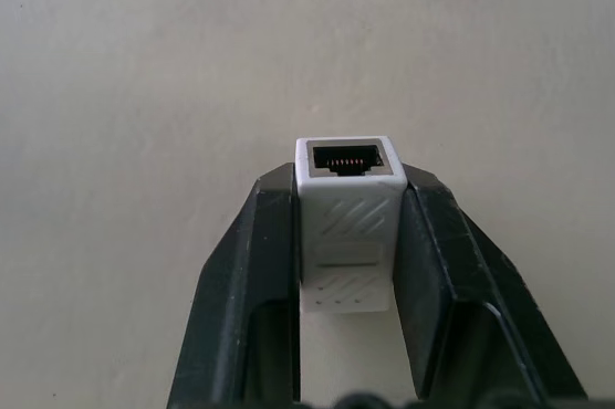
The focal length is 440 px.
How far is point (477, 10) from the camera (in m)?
0.143
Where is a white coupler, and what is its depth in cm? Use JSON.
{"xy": [350, 226], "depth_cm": 8.2}
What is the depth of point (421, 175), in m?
0.083
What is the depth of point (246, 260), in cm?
6.5
